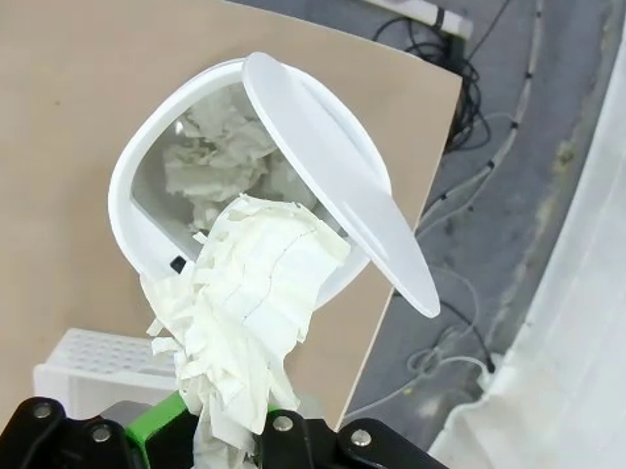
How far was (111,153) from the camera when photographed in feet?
1.103

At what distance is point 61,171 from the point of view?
1.091 ft

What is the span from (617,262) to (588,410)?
1.396ft

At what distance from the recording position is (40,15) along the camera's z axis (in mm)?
287

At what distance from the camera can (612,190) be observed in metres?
1.256

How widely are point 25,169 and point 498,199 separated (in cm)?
136.7

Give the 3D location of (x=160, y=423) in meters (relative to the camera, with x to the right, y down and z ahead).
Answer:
(-0.040, 0.050, 0.117)

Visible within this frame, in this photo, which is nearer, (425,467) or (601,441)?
(425,467)

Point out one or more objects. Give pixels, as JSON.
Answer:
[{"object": "white round bin", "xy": [144, 169]}]

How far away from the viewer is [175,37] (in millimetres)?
317

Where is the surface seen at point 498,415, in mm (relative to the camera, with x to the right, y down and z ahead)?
(655, 622, 1508)

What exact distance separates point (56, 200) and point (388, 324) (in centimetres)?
129.1

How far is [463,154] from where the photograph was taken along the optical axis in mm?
1354

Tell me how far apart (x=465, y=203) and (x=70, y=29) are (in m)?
1.285

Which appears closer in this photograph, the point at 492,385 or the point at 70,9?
the point at 70,9

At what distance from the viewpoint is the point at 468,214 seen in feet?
4.675

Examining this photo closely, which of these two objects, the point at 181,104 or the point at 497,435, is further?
the point at 497,435

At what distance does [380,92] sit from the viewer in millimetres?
361
